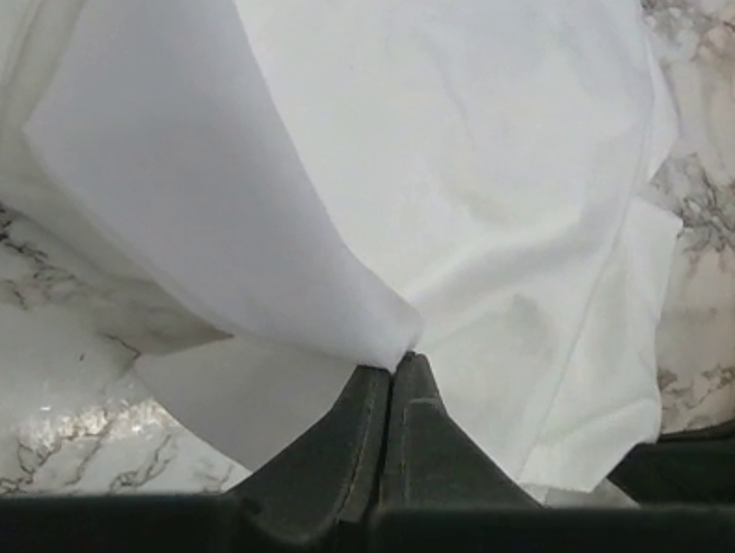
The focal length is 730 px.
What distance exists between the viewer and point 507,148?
0.331m

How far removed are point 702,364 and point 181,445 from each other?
1.395 feet

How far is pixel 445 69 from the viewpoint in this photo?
312 mm

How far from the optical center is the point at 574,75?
35.6 centimetres

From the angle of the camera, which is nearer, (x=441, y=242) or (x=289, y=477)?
(x=289, y=477)

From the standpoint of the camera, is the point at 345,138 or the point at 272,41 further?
the point at 345,138

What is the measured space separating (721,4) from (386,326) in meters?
0.476

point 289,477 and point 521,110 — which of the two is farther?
point 521,110

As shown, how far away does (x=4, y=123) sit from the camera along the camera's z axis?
9.32 inches

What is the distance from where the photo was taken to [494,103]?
1.074ft

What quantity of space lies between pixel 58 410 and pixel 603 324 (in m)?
0.272

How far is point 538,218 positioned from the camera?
33.9cm

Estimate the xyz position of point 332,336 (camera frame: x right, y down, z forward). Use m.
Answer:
(-0.007, 0.013, 0.156)

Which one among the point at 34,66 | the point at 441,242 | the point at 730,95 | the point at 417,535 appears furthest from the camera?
the point at 730,95

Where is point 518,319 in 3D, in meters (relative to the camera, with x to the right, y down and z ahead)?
(0.069, 0.019, 0.328)

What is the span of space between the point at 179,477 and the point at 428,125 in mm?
174

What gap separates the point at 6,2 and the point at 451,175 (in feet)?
0.567

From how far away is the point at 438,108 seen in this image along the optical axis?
1.018 feet

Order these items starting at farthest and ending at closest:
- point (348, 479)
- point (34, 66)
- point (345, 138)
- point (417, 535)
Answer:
point (345, 138) > point (34, 66) > point (348, 479) > point (417, 535)

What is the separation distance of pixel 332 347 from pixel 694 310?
45.3 cm

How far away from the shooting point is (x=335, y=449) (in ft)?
0.310

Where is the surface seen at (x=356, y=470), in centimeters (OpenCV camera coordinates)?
(-0.1, 2.3, 8.7)

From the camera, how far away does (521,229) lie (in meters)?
0.332
